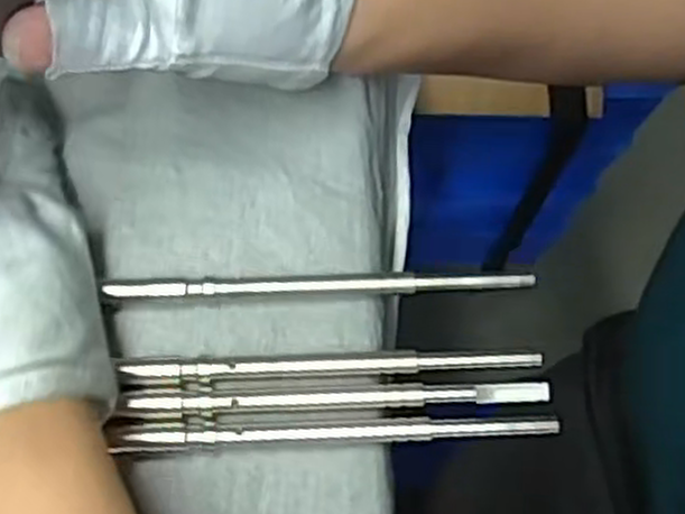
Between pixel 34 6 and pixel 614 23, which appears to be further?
pixel 614 23

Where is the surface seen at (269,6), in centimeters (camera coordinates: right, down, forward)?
(-2.1, -7.4, 26.0)

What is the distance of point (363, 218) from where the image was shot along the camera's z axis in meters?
0.307

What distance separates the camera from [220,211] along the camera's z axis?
305 millimetres

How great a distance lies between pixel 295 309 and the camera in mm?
298

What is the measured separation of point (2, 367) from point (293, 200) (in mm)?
114

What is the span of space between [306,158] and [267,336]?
0.064m

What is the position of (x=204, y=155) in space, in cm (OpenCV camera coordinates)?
(-4.8, -3.5, 30.9)

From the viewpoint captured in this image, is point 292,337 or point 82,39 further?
point 292,337

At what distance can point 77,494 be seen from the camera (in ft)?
0.708

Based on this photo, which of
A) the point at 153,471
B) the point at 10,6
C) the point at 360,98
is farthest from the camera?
the point at 360,98

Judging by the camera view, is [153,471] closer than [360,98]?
Yes

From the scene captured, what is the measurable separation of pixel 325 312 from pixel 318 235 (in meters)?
0.026

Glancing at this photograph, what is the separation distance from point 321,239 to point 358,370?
4.6 cm

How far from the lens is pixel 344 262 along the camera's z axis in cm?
30.1

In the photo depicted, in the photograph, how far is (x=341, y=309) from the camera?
0.299 meters

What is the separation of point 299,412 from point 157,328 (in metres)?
0.054

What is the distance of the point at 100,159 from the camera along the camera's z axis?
0.999 feet

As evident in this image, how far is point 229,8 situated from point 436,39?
8.8 centimetres

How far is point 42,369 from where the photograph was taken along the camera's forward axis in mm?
235

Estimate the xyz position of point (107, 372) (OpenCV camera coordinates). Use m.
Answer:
(-0.067, 0.033, 0.256)

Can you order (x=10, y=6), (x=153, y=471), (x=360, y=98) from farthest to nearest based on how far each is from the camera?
1. (x=360, y=98)
2. (x=153, y=471)
3. (x=10, y=6)

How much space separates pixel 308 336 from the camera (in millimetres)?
296
